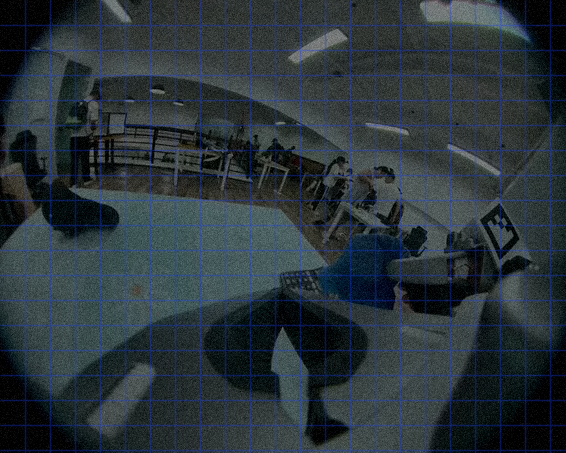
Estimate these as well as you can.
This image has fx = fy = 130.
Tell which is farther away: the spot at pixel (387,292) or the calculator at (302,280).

the calculator at (302,280)

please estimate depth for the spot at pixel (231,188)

286.7 centimetres

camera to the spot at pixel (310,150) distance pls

554.6 centimetres

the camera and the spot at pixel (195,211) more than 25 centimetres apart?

yes

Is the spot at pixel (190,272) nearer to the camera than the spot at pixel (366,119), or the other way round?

the spot at pixel (190,272)

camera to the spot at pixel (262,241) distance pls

46.2 centimetres

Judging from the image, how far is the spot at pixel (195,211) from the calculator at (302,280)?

45.1 centimetres

